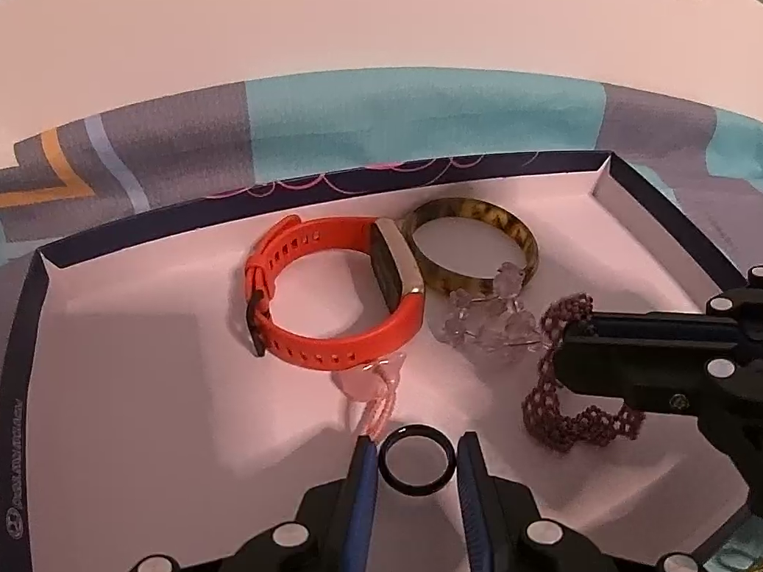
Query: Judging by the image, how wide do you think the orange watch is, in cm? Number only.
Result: 6.2
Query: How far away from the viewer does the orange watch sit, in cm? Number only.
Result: 17.5
